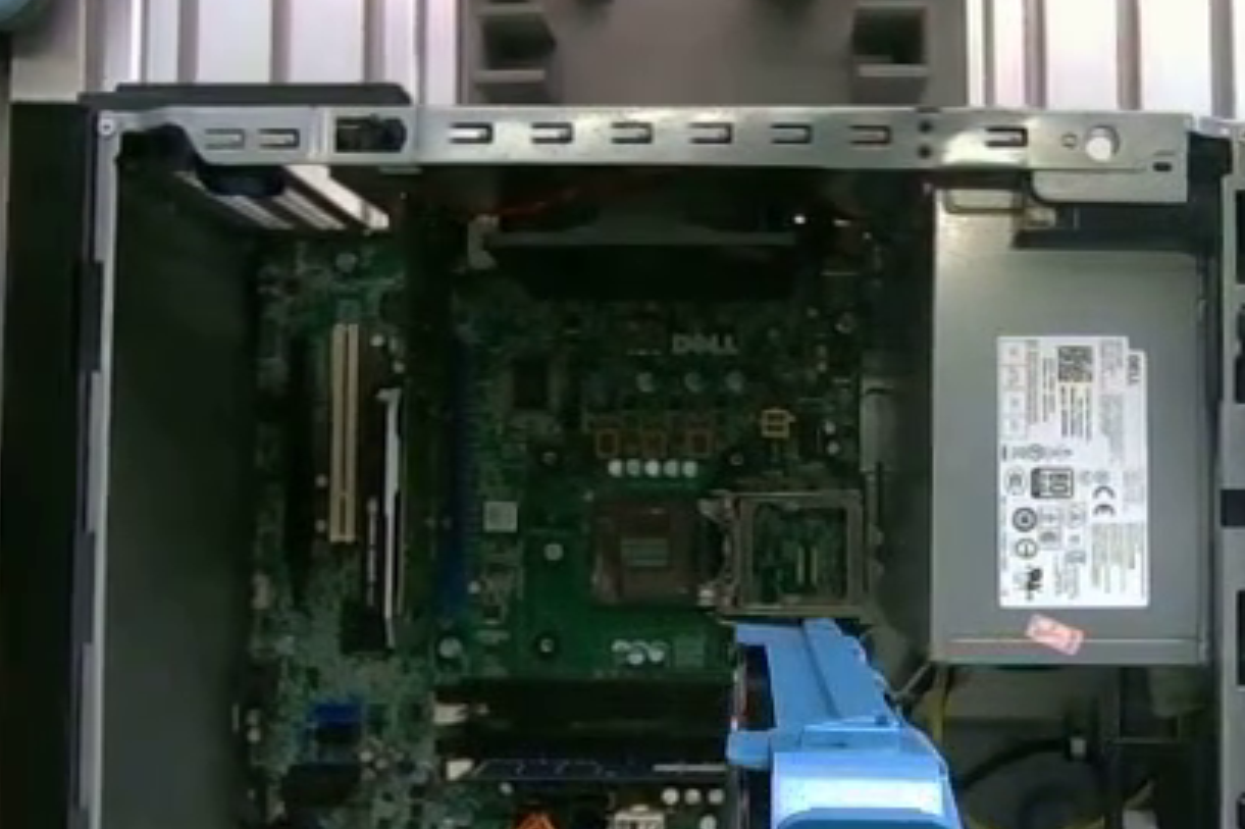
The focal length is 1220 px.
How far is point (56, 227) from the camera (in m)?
0.332
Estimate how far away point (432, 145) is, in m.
0.333
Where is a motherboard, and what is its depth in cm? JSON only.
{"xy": [533, 494], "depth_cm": 48.5}
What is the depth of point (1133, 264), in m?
0.348
